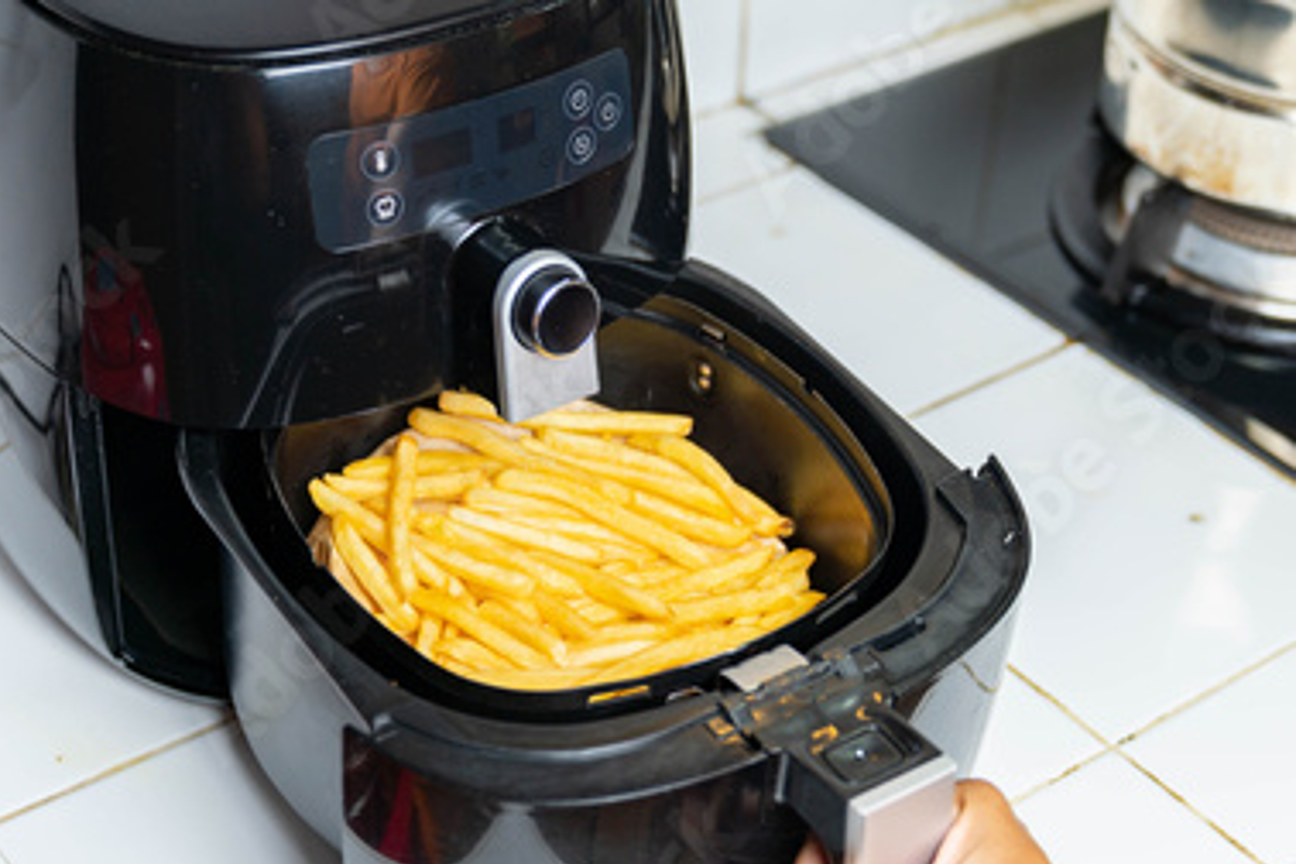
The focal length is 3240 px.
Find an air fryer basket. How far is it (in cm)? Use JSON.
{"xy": [629, 382], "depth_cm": 111.0}
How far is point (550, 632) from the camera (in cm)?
101.9
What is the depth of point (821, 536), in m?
1.06
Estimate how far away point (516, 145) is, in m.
0.97
